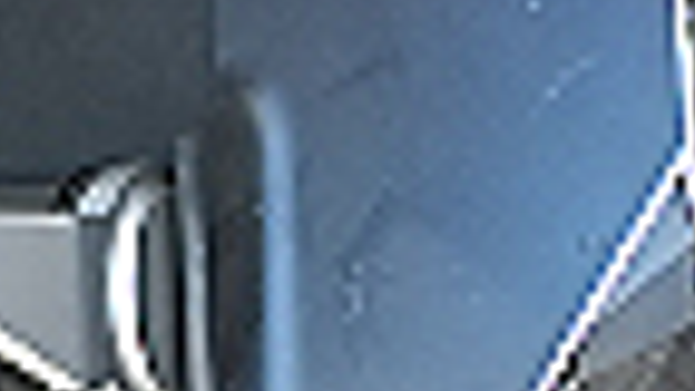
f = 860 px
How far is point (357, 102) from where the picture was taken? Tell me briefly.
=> Maybe 44.2cm.
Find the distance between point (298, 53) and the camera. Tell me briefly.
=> Looks like 45.3cm.
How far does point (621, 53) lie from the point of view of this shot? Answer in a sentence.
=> That's 41.0cm.
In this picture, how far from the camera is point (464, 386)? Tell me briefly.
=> Approximately 40.0cm.
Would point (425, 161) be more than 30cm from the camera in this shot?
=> Yes.
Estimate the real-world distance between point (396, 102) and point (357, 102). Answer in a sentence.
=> I'd say 2.0cm.
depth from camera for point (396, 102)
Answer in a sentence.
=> The depth is 43.7cm.
